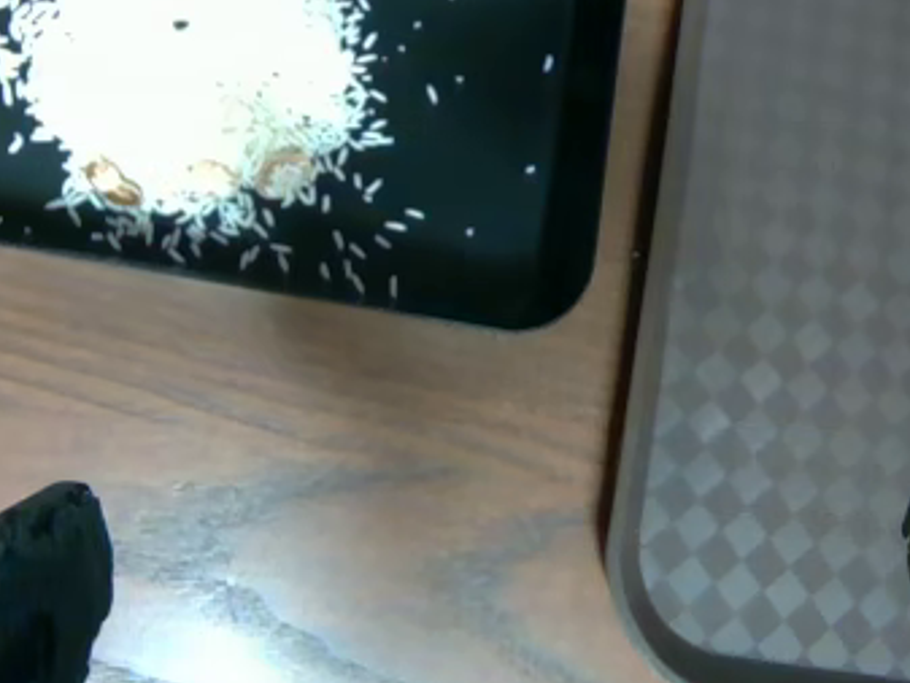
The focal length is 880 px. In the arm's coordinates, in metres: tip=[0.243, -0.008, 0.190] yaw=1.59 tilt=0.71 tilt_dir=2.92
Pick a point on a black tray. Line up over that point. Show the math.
Black tray: pixel (525, 282)
Where the gripper would land: (374, 457)
Gap right in the picture ≈ 0.050 m
Gap up in the picture ≈ 0.059 m
Picture right, in the arm's axes = (cos(yaw), sin(yaw)) = (cos(1.59), sin(1.59)) = (-0.019, 1.000)
Picture up, in the arm's axes = (-sin(yaw), cos(yaw)) = (-1.000, -0.019)
Move = gap right × picture right + gap up × picture up = 0.050 × (-0.019, 1.000) + 0.059 × (-1.000, -0.019) = (-0.060, 0.049) m
Target = tip + move = (0.243, -0.008) + (-0.060, 0.049) = (0.183, 0.041) m
Distance to move = √((-0.060)² + 0.049²) = 0.077 m
Lined up before moving (within 0.02 m)? 0.077 ≥ 0.02, so no
